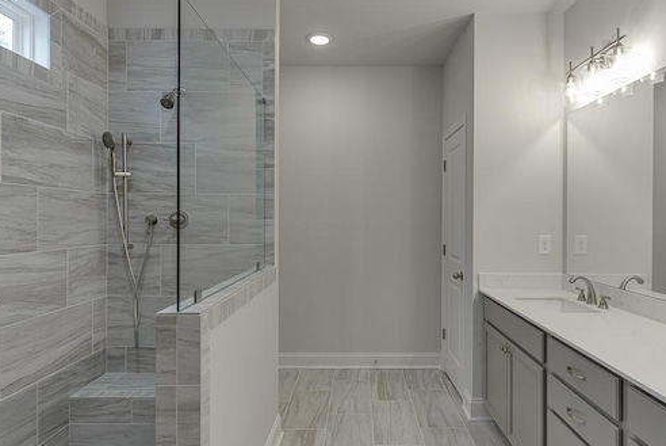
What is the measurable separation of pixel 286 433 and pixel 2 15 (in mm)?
2629

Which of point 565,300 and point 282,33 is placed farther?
point 282,33

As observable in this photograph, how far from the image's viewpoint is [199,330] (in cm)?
143

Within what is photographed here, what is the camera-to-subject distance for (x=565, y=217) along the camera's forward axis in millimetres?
2884

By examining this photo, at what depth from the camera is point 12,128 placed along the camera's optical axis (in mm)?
2002

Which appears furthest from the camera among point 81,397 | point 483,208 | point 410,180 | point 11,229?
point 410,180

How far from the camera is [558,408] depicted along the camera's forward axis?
6.10 ft

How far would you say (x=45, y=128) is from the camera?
87.0 inches

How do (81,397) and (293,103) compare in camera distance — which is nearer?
(81,397)

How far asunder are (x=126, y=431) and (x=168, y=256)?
3.00 feet

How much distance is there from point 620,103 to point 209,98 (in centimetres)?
207

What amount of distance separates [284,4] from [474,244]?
1.95 metres

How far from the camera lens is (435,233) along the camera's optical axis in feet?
13.0

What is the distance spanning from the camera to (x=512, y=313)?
7.78 feet

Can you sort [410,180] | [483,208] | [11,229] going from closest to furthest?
[11,229] < [483,208] < [410,180]

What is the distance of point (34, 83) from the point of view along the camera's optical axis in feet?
7.02

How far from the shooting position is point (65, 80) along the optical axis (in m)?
2.37

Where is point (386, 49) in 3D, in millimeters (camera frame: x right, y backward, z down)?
(426, -3570, -1370)

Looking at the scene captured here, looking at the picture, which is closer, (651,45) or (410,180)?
(651,45)

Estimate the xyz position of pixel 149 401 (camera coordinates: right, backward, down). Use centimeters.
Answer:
(-91, -232, 89)

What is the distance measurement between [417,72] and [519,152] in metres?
1.44

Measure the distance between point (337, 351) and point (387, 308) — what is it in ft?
1.91

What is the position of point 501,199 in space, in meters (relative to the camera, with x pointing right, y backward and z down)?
(1.10, -2.92, -0.15)
